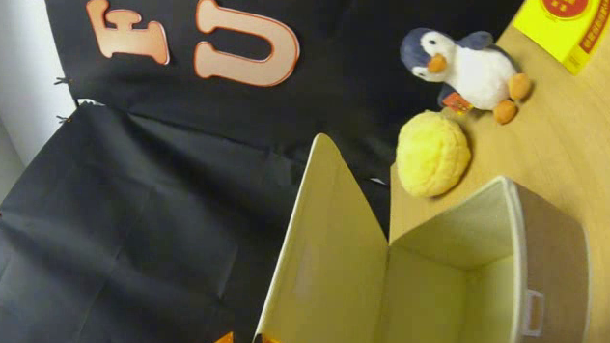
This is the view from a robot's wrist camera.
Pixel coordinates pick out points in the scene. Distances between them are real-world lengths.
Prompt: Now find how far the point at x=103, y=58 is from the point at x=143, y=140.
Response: ~39.5 centimetres

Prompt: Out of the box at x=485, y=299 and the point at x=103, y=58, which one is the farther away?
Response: the point at x=103, y=58

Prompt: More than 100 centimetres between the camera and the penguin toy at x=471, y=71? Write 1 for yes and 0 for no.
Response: 0

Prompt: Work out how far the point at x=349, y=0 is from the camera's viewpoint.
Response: ~64.0 centimetres

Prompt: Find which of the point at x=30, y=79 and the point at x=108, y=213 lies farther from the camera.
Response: the point at x=30, y=79

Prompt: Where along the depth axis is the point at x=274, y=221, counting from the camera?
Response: ~104.2 centimetres

